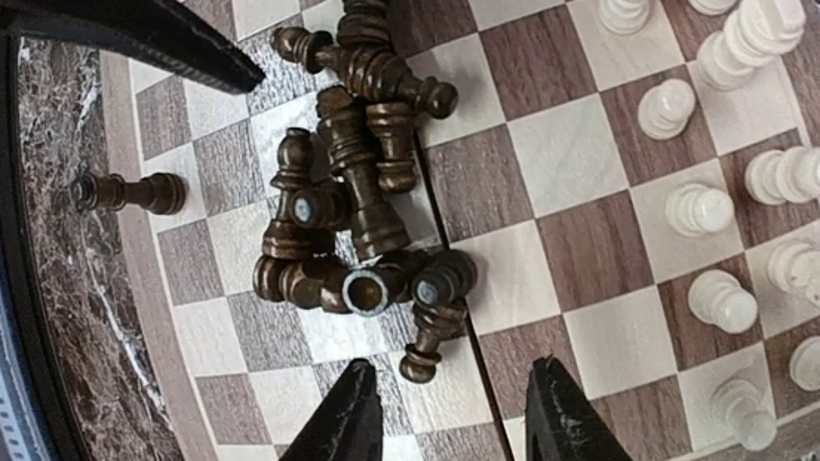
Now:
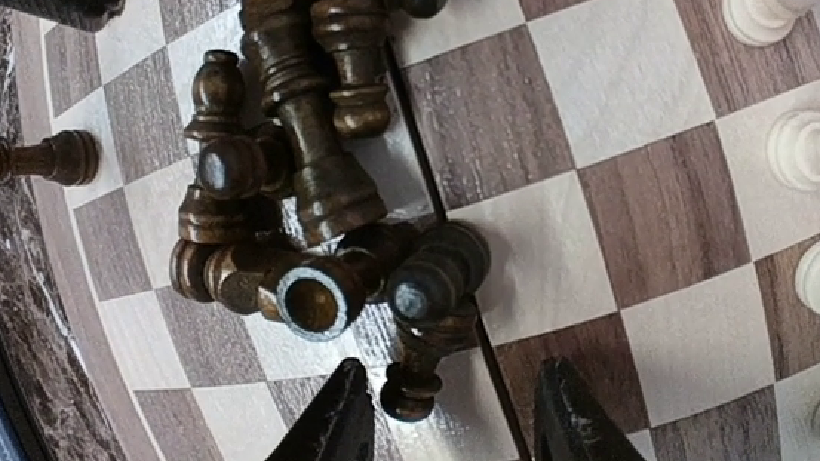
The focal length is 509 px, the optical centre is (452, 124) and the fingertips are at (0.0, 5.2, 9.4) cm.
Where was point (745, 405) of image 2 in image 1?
[656, 388]
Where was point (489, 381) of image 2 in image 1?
[473, 361]
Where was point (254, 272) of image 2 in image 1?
[317, 279]
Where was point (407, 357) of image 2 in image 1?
[419, 339]
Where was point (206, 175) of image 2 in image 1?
[296, 212]
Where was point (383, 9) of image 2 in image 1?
[413, 111]
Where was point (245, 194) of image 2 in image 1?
[320, 226]
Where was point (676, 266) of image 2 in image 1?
[601, 284]
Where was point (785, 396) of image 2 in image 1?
[687, 384]
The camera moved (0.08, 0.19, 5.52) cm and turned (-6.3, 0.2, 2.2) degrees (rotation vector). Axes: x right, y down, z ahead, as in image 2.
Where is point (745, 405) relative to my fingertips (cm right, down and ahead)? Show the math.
Same point in image 1: (656, 388)
Lens distortion: too large to triangulate
Estimated depth ~ 8.8 cm
Right of the camera ~ 6.5 cm
Down from the camera ~ 6.2 cm
Offset = (right, down, depth) - fingertips = (6.5, 6.2, 8.8) - (0.0, 5.2, 9.4) = (6.5, 1.0, -0.6) cm
Between the fingers? no
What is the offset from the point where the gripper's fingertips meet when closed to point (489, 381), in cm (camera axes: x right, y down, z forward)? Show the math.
Same point in image 1: (473, 361)
Lens distortion: large, but it mostly cancels out here
Corrected for the turn = (473, 361) rotated by (6.3, -0.2, -2.2) degrees = (478, 295)
Shift in y = 295 - 381 = -86 px
Pixels from centre = 295 - 124 = 171 px
Depth = (focal length * move down - pixels from centre * move ahead) / shift = (509 * 0.19 - 171 * 5.52) / (-86) = (96.71 - 943.92) / (-86) = -847.21 / (-86) = 9.9 cm
Right of the camera ~ 0.8 cm
Down from the camera ~ 5.5 cm
Offset = (right, down, depth) - fingertips = (0.8, 5.5, 9.9) - (0.0, 5.2, 9.4) = (0.8, 0.3, 0.5) cm
Between the fingers? yes
